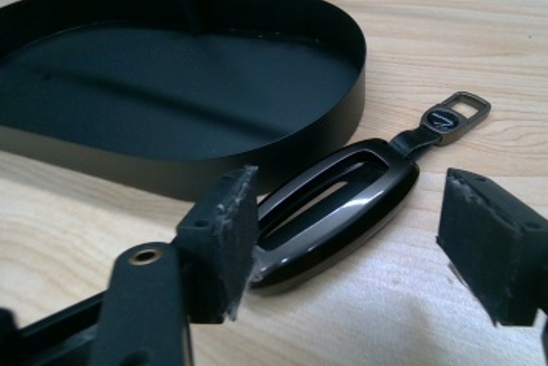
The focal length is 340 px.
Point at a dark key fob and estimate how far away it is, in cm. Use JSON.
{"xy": [332, 207], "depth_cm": 13.5}
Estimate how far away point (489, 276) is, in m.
0.077
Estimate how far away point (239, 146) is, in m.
0.185
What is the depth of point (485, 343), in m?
0.112
